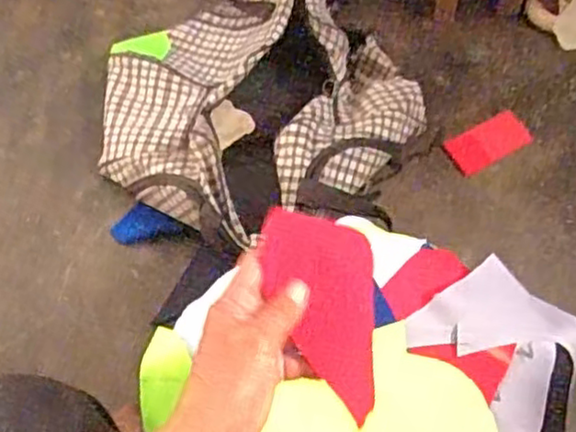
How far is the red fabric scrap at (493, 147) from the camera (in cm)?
109.0
